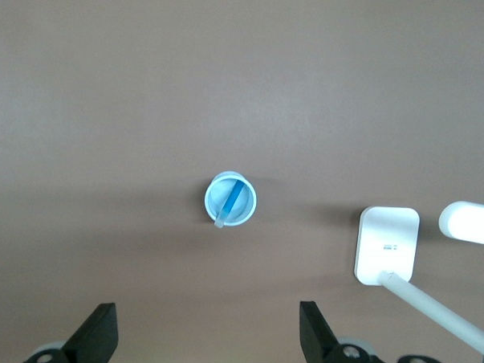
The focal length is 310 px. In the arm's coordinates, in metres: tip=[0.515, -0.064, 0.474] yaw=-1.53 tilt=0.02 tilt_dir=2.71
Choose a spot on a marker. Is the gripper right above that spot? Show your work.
Marker: at (230, 201)
Going straight down, the gripper lands at: (223, 191)
Gap right in the picture ≈ 0.014 m
Gap up in the picture ≈ -0.012 m
Picture right, in the arm's axes = (cos(yaw), sin(yaw)) = (cos(-1.53), sin(-1.53)) = (0.041, -0.999)
Picture up, in the arm's axes = (-sin(yaw), cos(yaw)) = (0.999, 0.041)
Move = gap right × picture right + gap up × picture up = 0.014 × (0.041, -0.999) + (-0.012) × (0.999, 0.041) = (-0.011, -0.014) m
Target = tip + move = (0.515, -0.064) + (-0.011, -0.014) = (0.504, -0.078) m
Length of the move = √((-0.011)² + (-0.014)²) = 0.018 m
Lined up (within 0.02 m)? 0.018 < 0.02, so yes
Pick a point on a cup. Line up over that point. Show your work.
Cup: at (243, 210)
Going straight down, the gripper lands at: (223, 191)
Gap right in the picture ≈ 0.038 m
Gap up in the picture ≈ -0.032 m
Picture right, in the arm's axes = (cos(yaw), sin(yaw)) = (cos(-1.53), sin(-1.53)) = (0.041, -0.999)
Picture up, in the arm's axes = (-sin(yaw), cos(yaw)) = (0.999, 0.041)
Move = gap right × picture right + gap up × picture up = 0.038 × (0.041, -0.999) + (-0.032) × (0.999, 0.041) = (-0.030, -0.039) m
Target = tip + move = (0.515, -0.064) + (-0.030, -0.039) = (0.485, -0.103) m
Length of the move = √((-0.030)² + (-0.039)²) = 0.049 m
Lined up to begin with (within 0.02 m)? 0.049 ≥ 0.02, so no
